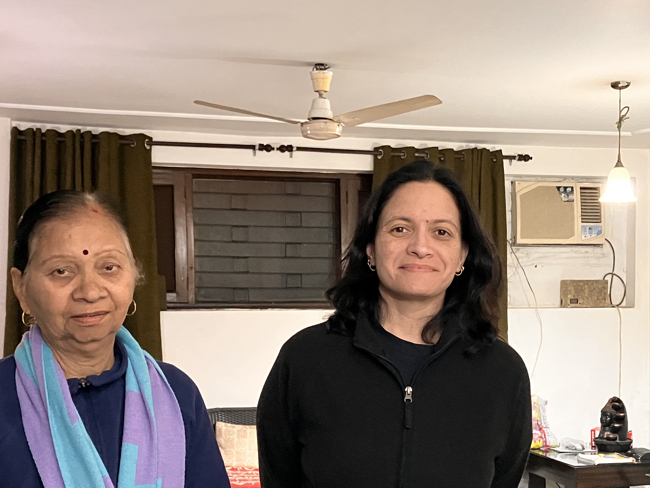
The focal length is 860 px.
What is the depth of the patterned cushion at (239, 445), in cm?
572.3
